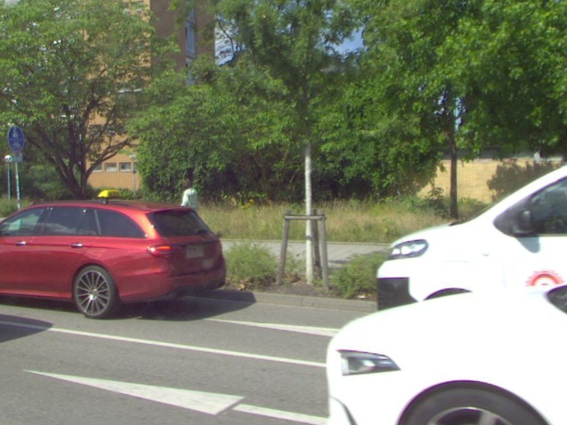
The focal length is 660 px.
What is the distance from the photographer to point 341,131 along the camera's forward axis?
2618cm

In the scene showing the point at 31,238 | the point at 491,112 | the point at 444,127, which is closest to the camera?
the point at 31,238

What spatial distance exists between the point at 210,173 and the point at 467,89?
52.6 feet

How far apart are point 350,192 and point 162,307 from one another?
68.8ft

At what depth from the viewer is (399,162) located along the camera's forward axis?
28.4m

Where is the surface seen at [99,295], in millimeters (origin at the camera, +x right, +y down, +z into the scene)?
(-2334, 1021, 8127)

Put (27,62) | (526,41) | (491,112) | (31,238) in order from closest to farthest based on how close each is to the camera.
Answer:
(31,238)
(526,41)
(491,112)
(27,62)

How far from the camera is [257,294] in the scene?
9.75 m

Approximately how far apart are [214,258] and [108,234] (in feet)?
4.97

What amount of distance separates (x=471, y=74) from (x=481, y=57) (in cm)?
120

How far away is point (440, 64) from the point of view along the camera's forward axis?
15.2 meters

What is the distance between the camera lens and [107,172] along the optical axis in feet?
202

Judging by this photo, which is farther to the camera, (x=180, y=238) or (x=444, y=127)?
(x=444, y=127)

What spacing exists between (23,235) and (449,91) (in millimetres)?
10671

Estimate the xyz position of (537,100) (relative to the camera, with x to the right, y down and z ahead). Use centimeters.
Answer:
(501, -216, 1405)

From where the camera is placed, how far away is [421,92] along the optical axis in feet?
51.2

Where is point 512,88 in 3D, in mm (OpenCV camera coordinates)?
(4444, -2369, 13780)

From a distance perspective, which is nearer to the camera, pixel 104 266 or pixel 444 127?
pixel 104 266

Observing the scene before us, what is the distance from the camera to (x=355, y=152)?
29093 millimetres

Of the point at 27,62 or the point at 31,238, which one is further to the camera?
the point at 27,62

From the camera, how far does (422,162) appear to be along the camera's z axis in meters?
28.5

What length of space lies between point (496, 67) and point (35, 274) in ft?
30.2

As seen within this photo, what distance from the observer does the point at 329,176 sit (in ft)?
96.1
